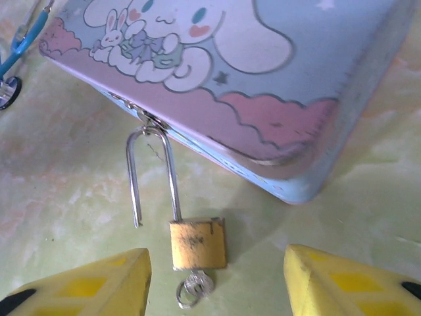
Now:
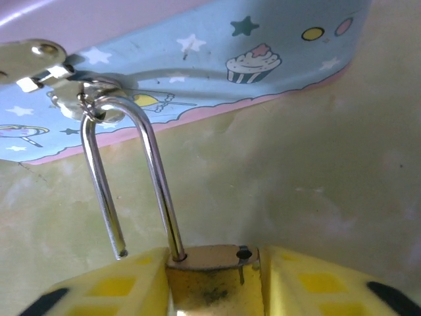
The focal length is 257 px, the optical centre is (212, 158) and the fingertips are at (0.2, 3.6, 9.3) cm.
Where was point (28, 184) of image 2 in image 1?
[161, 172]
